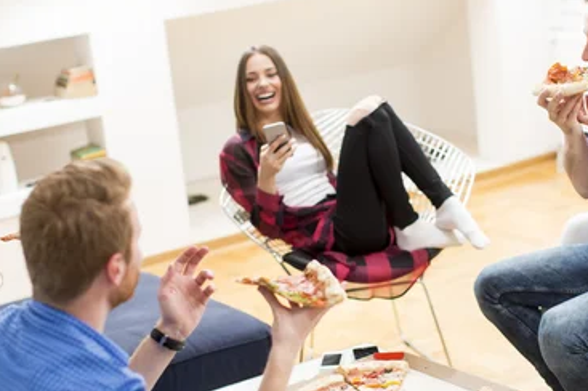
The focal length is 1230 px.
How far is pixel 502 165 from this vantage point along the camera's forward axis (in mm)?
6467

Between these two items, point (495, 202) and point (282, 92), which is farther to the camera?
point (495, 202)

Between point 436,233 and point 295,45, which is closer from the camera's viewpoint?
point 436,233

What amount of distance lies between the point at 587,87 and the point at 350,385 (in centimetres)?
92

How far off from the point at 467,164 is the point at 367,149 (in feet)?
1.72

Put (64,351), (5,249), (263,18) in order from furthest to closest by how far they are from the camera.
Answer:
(263,18)
(5,249)
(64,351)

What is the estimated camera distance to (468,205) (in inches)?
238

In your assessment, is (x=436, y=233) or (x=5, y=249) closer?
(x=436, y=233)

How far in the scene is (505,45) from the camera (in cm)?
637

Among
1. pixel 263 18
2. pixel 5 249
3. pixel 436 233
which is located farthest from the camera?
pixel 263 18

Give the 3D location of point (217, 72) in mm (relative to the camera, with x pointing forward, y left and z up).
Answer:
(6522, 403, 645)

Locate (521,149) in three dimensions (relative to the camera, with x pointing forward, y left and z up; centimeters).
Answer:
(654, -122, 24)

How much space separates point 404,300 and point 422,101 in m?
2.75

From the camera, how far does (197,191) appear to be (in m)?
6.59

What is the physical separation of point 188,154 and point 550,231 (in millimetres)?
2154

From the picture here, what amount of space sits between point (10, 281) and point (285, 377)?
335cm

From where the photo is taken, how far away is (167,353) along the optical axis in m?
2.34

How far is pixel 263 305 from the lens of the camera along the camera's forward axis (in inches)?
195

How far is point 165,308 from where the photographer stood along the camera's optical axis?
2331 millimetres

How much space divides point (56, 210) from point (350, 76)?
17.3 feet

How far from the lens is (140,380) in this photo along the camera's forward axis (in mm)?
1883

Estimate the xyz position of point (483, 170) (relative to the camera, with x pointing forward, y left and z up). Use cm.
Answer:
(642, -99, 13)

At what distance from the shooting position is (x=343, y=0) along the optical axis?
642 centimetres
